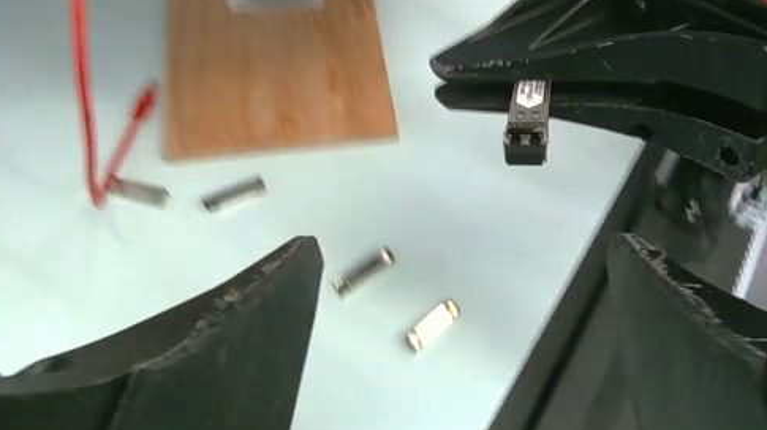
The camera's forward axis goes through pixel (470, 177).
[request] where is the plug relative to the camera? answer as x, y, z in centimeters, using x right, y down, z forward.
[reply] (1.9, -1.8, 20.7)
